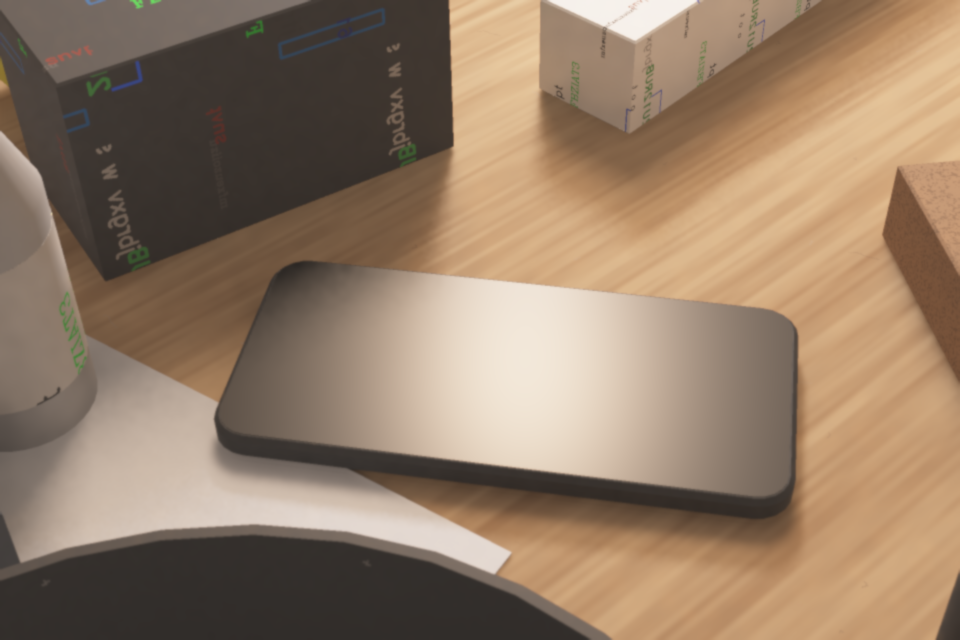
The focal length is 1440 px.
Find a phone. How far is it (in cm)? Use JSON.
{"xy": [520, 388], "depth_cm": 40.4}
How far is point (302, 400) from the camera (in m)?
0.402
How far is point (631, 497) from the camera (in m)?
0.380
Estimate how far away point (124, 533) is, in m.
0.379
